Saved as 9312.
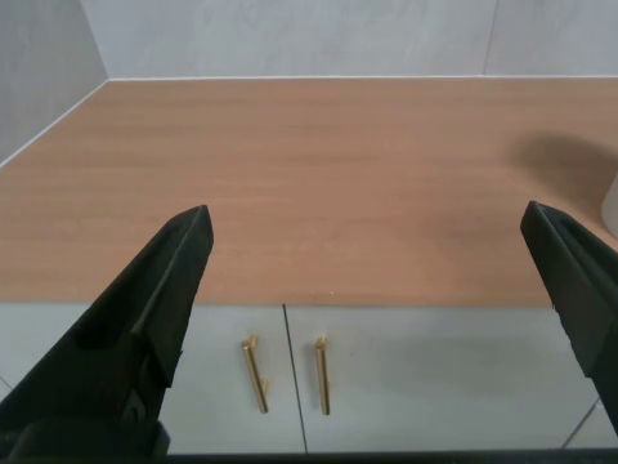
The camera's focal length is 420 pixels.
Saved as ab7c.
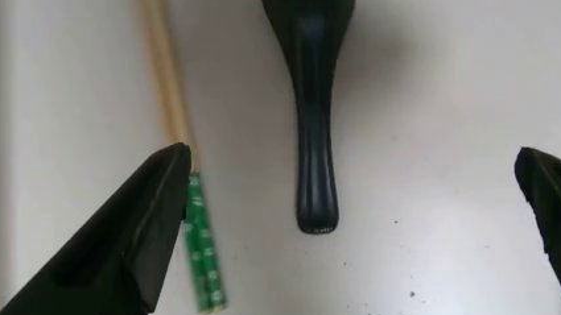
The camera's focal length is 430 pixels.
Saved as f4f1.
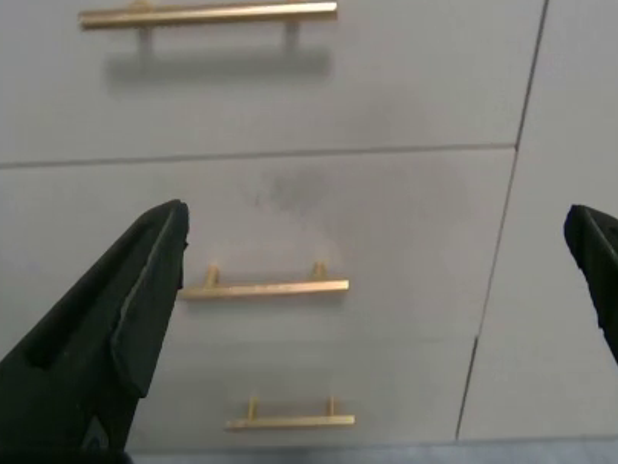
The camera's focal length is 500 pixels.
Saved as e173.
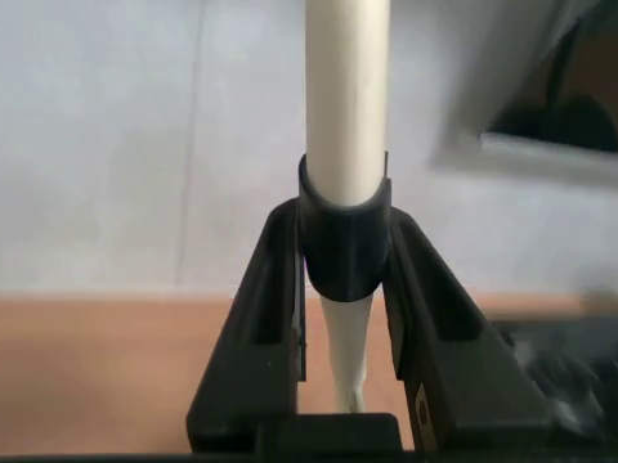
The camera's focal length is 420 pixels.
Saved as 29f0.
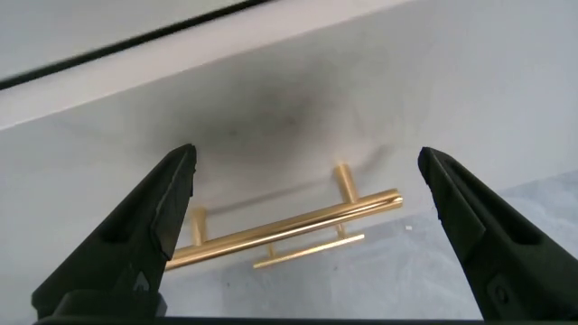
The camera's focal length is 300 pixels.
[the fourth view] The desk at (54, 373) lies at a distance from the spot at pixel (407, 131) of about 26.7 in.
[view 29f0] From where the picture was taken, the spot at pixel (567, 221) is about 21.1 in away.
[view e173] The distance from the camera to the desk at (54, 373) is 22.2 in.
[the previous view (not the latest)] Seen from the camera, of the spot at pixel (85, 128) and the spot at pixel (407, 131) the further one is the spot at pixel (407, 131).
